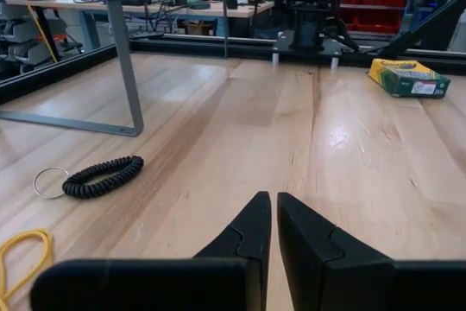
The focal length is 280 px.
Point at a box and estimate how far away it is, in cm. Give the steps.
Pixel: (406, 79)
Edge pixels: (369, 76), (449, 80)
Span in pixels = √((449 - 369)² + (80 - 76)²) = 80 px
Physical span ≈ 11.0 cm
Distance = focal length · physical span / span in pixels = 280 · 11.0 / 80 = 38.5 cm
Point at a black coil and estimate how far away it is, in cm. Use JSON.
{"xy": [127, 165], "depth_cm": 24.0}
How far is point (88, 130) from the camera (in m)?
0.30
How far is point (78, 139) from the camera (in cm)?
28.4
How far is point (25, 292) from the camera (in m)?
0.15
